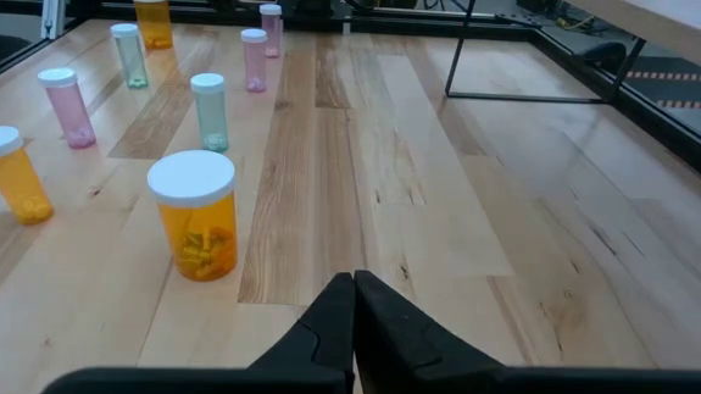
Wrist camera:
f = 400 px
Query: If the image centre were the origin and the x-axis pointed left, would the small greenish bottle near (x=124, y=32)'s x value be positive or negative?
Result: positive
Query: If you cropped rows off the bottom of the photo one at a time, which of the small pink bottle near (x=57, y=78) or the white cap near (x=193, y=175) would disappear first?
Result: the white cap
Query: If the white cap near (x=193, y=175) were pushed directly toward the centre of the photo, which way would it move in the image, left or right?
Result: right
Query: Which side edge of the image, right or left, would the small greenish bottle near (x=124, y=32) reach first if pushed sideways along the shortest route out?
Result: left
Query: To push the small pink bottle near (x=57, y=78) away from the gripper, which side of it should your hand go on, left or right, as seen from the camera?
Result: right
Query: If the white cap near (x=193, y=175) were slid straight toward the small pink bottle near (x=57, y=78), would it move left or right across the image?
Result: left
